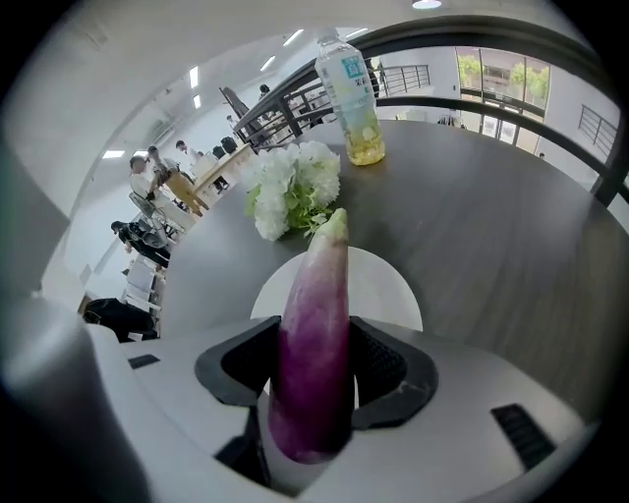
Q1. Is it the case that the spot at pixel (334, 346) lies farther from the camera than the spot at pixel (311, 265)?
A1. No

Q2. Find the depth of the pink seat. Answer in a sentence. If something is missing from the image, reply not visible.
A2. not visible

Q3. What is the distance between the camera and the spot at pixel (216, 222)? Answer in a sentence.
A3. Relative to the camera, the spot at pixel (216, 222) sits at a depth of 351 millimetres.

Q4. Point to a purple eggplant, then give the depth in millimetres. If something is missing from the image, reply not visible.
A4. (315, 334), 65 millimetres

